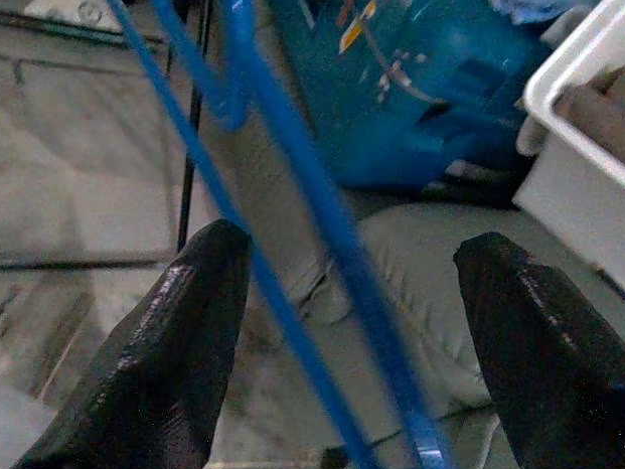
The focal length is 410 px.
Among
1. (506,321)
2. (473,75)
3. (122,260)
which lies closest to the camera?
(506,321)

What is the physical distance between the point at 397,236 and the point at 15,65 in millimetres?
1100

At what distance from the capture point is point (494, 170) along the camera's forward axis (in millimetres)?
531

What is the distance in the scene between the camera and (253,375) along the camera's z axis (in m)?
0.802

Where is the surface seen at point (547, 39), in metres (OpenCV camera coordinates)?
(0.234, -0.195, 0.400)

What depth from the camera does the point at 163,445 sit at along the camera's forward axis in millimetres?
61

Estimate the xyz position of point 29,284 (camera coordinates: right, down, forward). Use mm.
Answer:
(-529, 93, 764)

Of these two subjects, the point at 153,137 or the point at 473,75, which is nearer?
the point at 473,75

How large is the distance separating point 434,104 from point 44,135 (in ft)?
3.012

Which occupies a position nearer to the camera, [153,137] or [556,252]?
[556,252]

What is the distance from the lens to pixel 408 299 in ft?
1.244

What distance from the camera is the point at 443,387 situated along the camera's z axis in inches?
13.25

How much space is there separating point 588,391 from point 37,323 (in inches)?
34.27

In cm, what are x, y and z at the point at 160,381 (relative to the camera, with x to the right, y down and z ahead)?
(-2.2, 2.1, 5.8)

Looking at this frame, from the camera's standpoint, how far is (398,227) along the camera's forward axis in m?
0.423

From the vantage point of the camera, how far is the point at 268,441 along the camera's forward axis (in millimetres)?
746

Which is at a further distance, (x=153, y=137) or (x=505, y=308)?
(x=153, y=137)

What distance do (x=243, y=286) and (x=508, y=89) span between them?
0.422 metres

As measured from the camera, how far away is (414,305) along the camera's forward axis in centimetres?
37.3

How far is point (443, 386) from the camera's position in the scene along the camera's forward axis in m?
0.336

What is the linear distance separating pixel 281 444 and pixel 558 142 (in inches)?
26.07

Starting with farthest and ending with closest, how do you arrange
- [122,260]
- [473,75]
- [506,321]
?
[122,260] → [473,75] → [506,321]

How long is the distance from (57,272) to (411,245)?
71.2 centimetres
